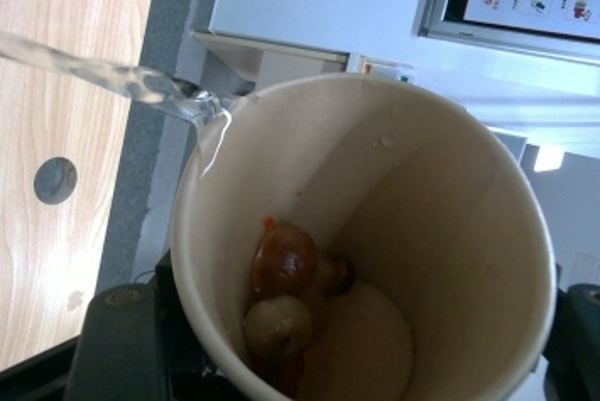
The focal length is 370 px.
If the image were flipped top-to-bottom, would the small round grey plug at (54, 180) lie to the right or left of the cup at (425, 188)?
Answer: Left
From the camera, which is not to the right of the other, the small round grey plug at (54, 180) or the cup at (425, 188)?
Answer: The small round grey plug
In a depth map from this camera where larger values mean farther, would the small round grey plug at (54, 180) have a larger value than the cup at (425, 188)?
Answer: Yes
